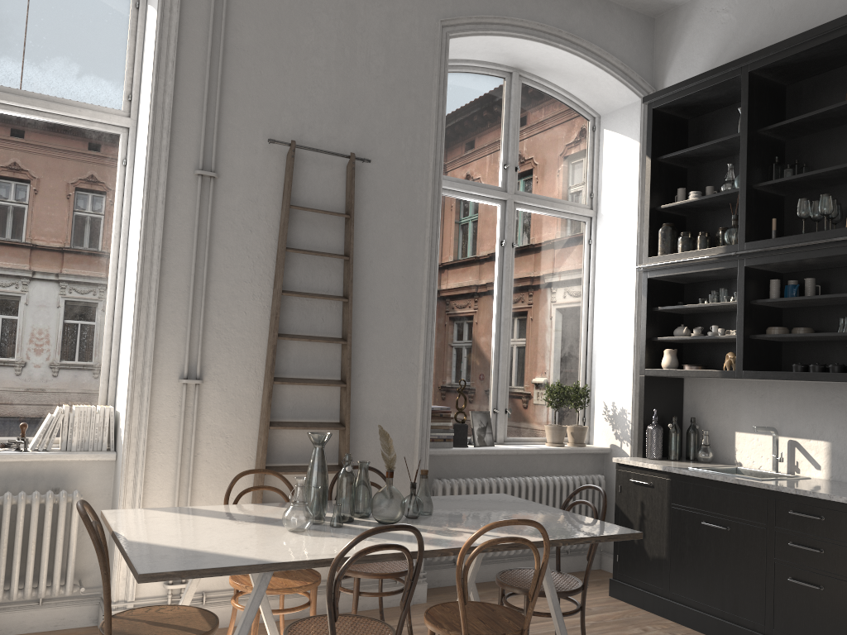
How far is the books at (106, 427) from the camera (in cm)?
415.2
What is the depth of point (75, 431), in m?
4.055
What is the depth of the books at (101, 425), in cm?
415.7
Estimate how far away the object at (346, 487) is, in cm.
331.1
